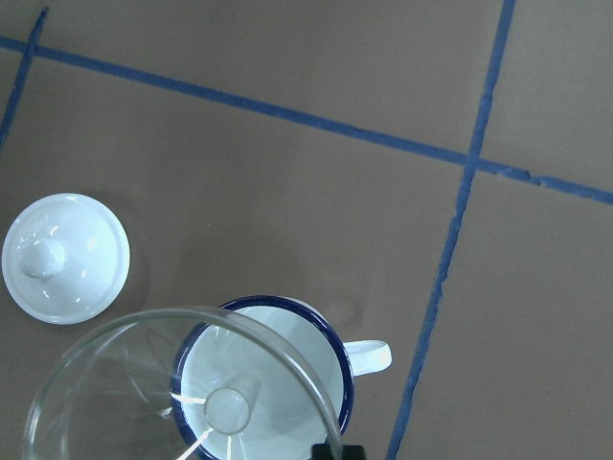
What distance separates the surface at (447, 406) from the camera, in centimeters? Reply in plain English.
The surface at (447, 406) is at a depth of 35.3 centimeters.

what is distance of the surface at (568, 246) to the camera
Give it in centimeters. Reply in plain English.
From the lens, the surface at (568, 246) is about 35.5 centimeters away.

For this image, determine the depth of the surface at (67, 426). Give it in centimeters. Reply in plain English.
Looking through the camera, the surface at (67, 426) is about 20.7 centimeters away.

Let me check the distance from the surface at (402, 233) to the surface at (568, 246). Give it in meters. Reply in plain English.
The surface at (402, 233) and the surface at (568, 246) are 0.132 meters apart.

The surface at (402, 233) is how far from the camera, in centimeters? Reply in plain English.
From the lens, the surface at (402, 233) is about 36.4 centimeters away.

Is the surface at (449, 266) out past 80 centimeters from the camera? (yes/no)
No

